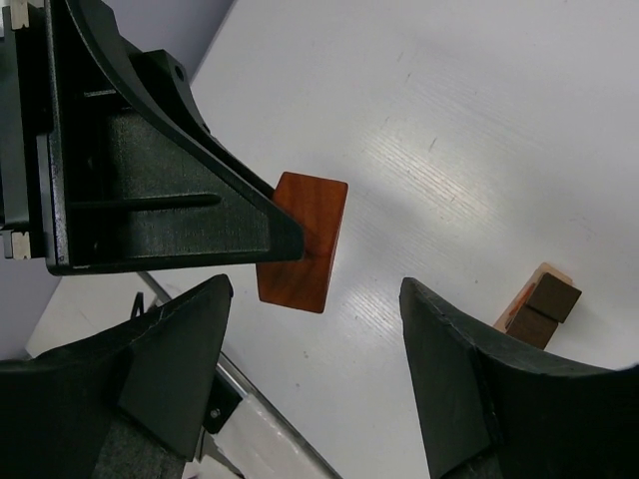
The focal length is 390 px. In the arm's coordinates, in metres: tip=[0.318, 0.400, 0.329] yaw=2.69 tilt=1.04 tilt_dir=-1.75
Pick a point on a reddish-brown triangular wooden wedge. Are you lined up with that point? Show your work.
Reddish-brown triangular wooden wedge: pixel (320, 220)
Spot straight below the gripper: (328, 285)
Offset right in the image: about -0.002 m
Offset up in the image: about 0.027 m
Image right, in the arm's axes = (cos(yaw), sin(yaw)) = (cos(2.69), sin(2.69)) = (-0.900, 0.436)
Image up, in the arm's axes = (-sin(yaw), cos(yaw)) = (-0.436, -0.900)
Move = offset right * image right + offset up * image up = -0.002 * (-0.900, 0.436) + 0.027 * (-0.436, -0.900) = (-0.010, -0.025) m
Target = tip + move = (0.318, 0.400) + (-0.010, -0.025) = (0.308, 0.375) m
Distance to move = sqrt((-0.010)^2 + (-0.025)^2) = 0.027 m
Lined up (within 0.02 m)? 0.027 >= 0.02, so no
